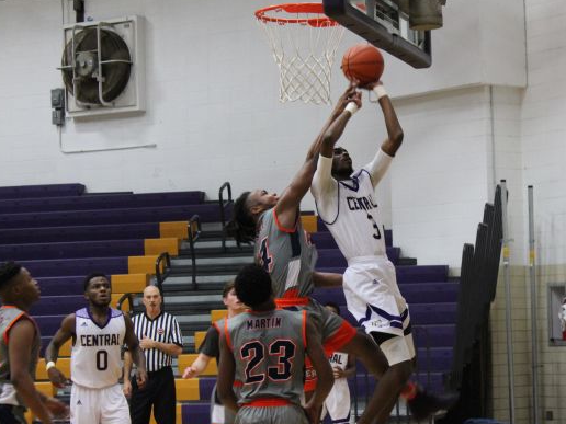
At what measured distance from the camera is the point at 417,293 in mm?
13830

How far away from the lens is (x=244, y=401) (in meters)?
6.16

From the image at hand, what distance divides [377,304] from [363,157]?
24.6 feet

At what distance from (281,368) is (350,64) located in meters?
2.75

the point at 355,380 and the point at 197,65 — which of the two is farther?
the point at 197,65

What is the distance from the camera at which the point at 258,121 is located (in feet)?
54.8

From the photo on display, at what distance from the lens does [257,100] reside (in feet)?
55.0

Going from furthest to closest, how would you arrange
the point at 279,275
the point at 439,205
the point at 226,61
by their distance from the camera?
the point at 226,61 → the point at 439,205 → the point at 279,275

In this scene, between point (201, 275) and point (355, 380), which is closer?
point (355, 380)

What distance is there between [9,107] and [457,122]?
25.3ft

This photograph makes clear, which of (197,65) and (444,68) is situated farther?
(197,65)

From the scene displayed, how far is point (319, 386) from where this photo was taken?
629cm

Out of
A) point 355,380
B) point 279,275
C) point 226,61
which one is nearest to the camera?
point 279,275

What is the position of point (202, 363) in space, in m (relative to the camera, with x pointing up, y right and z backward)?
(-0.82, -0.44, -6.44)

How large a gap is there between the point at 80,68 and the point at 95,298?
25.3 ft

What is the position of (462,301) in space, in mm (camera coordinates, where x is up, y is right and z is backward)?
(-867, 1729, -11468)

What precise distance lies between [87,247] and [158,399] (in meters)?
4.98

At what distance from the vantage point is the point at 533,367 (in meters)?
13.4

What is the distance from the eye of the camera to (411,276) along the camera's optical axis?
14011 mm

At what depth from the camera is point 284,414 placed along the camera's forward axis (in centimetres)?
605

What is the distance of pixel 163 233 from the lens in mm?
16274

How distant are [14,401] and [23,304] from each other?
22.7 inches

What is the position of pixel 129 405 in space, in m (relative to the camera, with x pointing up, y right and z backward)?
(-1.93, -1.52, -11.89)
